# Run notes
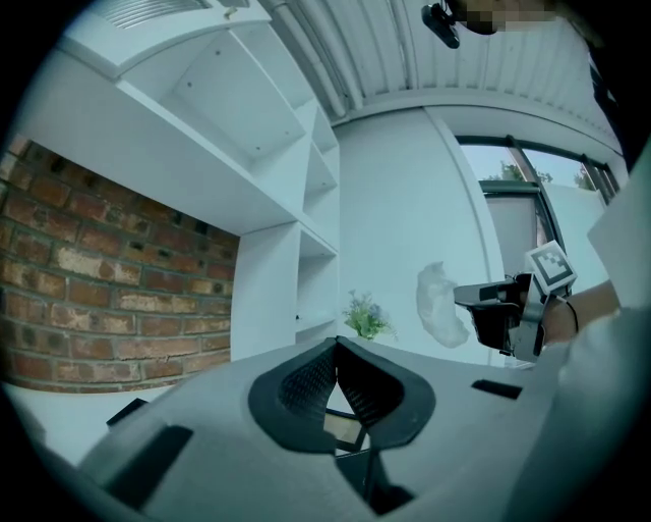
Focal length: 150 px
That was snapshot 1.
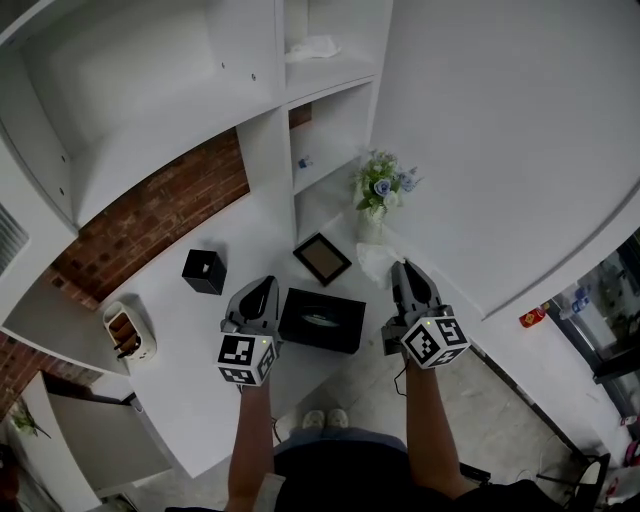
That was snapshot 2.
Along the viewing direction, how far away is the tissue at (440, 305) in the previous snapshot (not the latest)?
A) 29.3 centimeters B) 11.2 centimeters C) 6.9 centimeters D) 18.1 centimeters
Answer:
D
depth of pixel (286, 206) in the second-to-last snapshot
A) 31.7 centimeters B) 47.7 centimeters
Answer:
A
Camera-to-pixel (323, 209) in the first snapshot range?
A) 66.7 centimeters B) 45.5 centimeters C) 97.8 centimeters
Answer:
A
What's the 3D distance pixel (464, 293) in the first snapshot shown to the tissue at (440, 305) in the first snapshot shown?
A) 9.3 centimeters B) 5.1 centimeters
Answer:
B
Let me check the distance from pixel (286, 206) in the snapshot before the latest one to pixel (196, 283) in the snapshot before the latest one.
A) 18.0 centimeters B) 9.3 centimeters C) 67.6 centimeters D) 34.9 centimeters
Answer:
D
